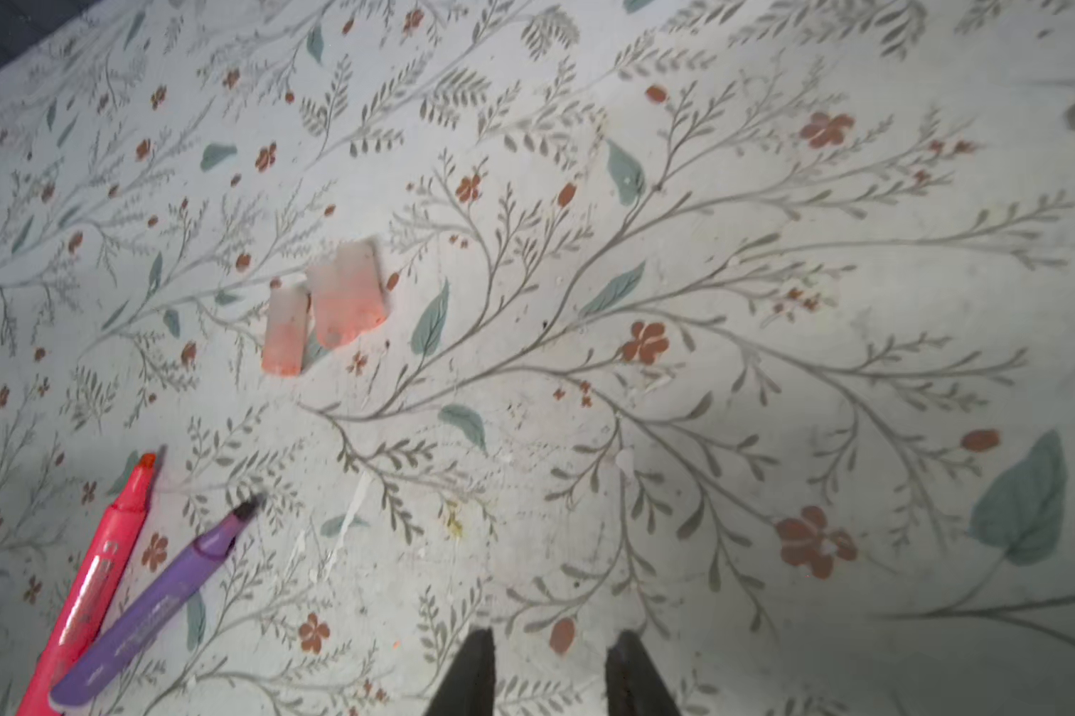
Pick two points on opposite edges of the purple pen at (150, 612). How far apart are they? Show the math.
Real span ≈ 12.3 cm
Opposite edges: (57, 709), (260, 499)
Span in the image = √((260 − 57)² + (709 − 499)²) = 292 px
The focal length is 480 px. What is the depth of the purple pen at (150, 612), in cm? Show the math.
Depth = focal length × real span / span in the image = 480 × 12.3 / 292 = 20.2 cm
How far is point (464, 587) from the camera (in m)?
0.168
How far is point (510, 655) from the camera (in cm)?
15.6
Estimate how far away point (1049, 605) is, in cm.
11.4
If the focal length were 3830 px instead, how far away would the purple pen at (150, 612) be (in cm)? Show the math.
Depth = focal length × real span / span in the image = 3830 × 12.3 / 292 = 161.3 cm
